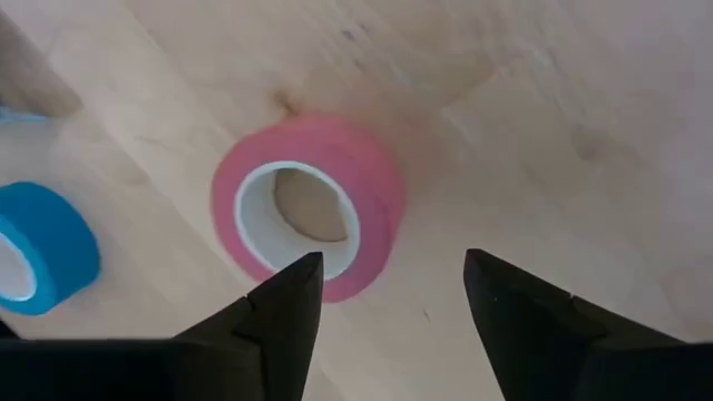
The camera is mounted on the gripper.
Hand cam up/down from the gripper's centerline for the pink roll at (315,144) = up
hand lateral shift for the pink roll at (315,144) = left: 2.3 centimeters
the blue roll at (48,243) fingertip range = 15.8 centimeters
